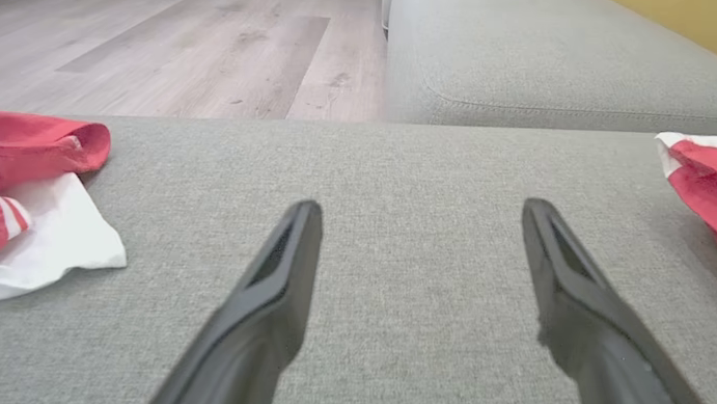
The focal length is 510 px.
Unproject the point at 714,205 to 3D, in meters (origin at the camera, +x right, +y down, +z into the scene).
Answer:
(0.180, 0.002, 0.237)

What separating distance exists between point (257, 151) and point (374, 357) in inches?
8.02

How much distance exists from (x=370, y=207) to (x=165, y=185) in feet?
0.420

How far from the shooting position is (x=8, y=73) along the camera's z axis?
1547 millimetres

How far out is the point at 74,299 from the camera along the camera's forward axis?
0.241 metres

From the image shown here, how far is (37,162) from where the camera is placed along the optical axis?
30.1 cm

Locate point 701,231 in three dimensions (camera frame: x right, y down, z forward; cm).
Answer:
(20.4, 1.8, 27.9)

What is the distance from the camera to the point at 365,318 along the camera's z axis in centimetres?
22.8

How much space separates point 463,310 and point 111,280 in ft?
0.537

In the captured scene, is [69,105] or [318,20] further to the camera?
[318,20]

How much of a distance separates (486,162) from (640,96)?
37.4 centimetres

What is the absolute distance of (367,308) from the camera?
0.233 m

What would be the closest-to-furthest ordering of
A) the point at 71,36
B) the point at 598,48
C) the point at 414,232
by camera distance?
the point at 414,232 < the point at 598,48 < the point at 71,36

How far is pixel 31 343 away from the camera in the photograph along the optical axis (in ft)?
0.727

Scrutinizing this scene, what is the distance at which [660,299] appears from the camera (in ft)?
0.766

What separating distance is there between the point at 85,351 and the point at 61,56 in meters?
1.776

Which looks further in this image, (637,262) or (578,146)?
(578,146)

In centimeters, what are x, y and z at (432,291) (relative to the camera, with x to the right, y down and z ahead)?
(3.5, 4.2, 24.1)

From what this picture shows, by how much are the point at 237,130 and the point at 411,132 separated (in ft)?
0.458

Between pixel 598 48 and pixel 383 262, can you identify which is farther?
pixel 598 48

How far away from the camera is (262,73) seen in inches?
63.62

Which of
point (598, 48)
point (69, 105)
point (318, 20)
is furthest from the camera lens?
point (318, 20)

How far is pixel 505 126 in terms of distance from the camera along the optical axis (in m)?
0.600
